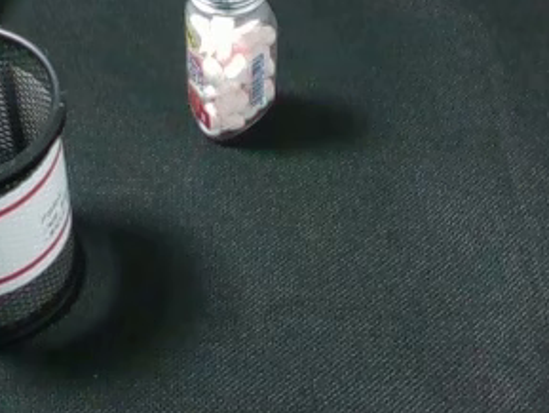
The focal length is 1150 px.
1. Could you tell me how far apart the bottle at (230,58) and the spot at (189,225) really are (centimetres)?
7.4 centimetres
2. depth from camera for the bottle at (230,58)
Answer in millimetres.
491 millimetres
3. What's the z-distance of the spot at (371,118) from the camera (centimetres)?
53.6 centimetres
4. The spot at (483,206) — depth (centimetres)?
50.6 centimetres
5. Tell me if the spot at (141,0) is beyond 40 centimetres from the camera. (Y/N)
Y
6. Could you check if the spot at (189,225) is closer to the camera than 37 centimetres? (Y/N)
N
